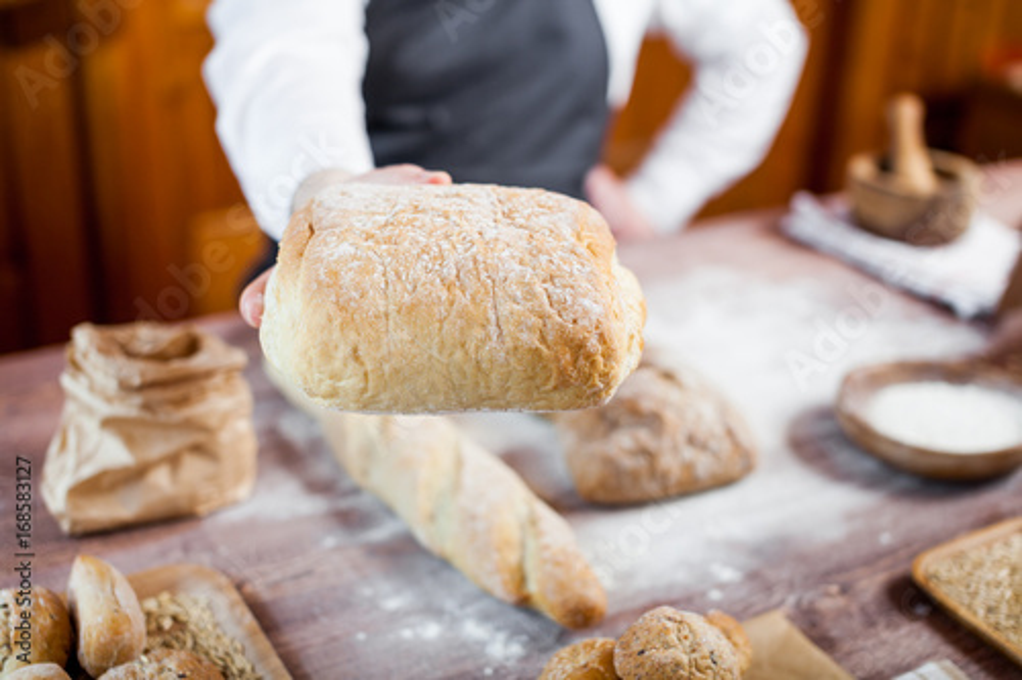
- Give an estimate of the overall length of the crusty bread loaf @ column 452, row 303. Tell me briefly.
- That's around 0.24 m.
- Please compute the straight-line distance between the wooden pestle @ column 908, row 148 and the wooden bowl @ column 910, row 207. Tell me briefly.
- Just about 0.07 m.
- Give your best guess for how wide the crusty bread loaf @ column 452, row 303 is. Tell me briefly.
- Approximately 0.14 m.
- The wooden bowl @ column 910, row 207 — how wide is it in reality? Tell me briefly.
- Something like 0.14 m.
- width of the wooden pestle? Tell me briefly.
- About 0.04 m.
